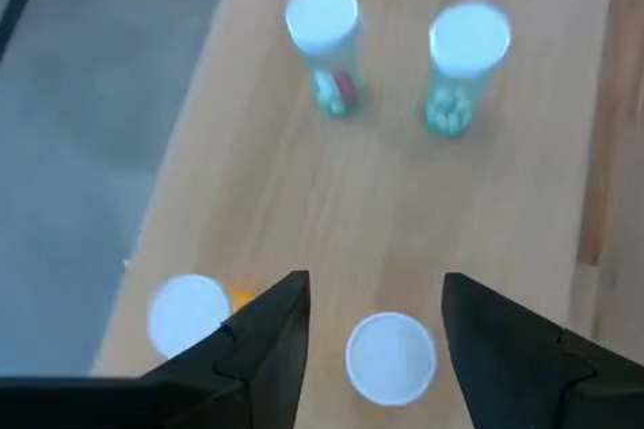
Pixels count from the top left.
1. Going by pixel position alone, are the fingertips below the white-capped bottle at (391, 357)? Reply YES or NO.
NO
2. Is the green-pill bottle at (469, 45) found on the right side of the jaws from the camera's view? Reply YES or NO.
YES
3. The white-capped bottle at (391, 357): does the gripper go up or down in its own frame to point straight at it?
down
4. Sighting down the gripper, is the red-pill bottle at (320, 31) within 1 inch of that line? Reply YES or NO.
NO
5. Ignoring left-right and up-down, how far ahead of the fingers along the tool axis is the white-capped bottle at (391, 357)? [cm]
around 0.9 centimetres
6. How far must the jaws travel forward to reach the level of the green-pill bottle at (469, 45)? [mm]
around 63 millimetres
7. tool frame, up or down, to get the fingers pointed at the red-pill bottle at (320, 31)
up
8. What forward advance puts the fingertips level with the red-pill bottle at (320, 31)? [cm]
around 7.1 centimetres
